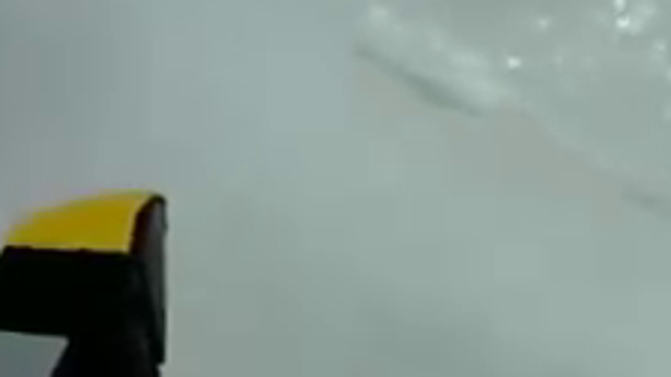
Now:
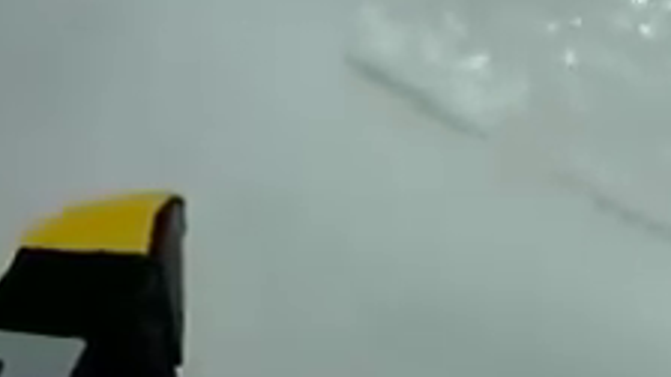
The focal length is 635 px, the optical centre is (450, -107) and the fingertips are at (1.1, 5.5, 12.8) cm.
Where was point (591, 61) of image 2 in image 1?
[579, 61]
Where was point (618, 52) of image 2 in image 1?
[604, 53]
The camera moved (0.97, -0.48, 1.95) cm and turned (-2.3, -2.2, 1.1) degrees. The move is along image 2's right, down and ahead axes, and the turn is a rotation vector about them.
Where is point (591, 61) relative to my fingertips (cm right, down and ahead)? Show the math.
In image 1: (579, 61)
Lens distortion: small
Corrected for the turn = (579, 61) rotated by (2.3, 2.2, -1.1) degrees = (606, 33)
Shift in y = 33 − 61 = -28 px
Pixels from centre = 33 − (-107) = 140 px
Depth = (focal length × move down − pixels from centre × move ahead) ÷ shift = (635 × (-0.48) − 140 × 1.95) ÷ (-28) = (-304.8 − 273) ÷ (-28) = -577.8 ÷ (-28) = 20.6 cm
Right of the camera ≈ 4.8 cm
Down from the camera ≈ 5.7 cm
Offset = (right, down, depth) − fingertips = (4.8, 5.7, 20.6) − (1.1, 5.5, 12.8) = (3.7, 0.2, 7.8) cm
Between the fingers? no
